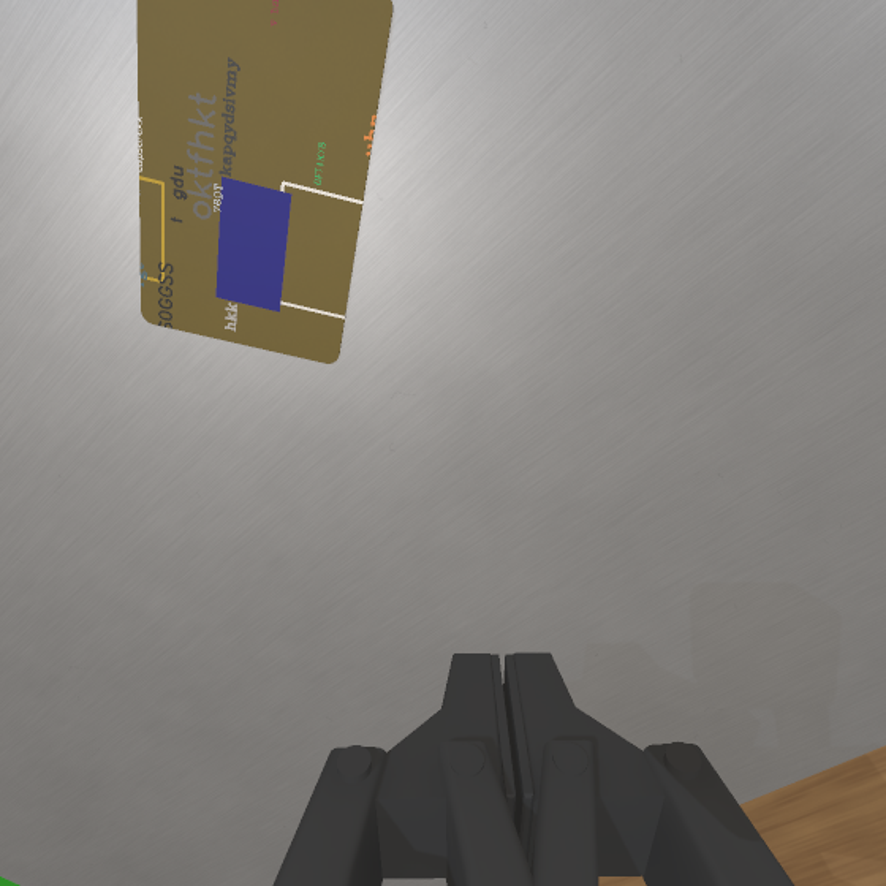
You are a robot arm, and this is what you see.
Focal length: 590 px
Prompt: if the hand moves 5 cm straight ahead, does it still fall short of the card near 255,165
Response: yes

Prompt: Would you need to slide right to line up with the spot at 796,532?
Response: yes

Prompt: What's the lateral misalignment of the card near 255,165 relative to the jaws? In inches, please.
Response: left: 2.1 in

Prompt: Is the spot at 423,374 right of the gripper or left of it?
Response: left

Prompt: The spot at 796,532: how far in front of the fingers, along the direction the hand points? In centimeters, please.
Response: roughly 8.1 cm

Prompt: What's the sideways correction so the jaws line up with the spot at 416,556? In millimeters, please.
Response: left: 18 mm

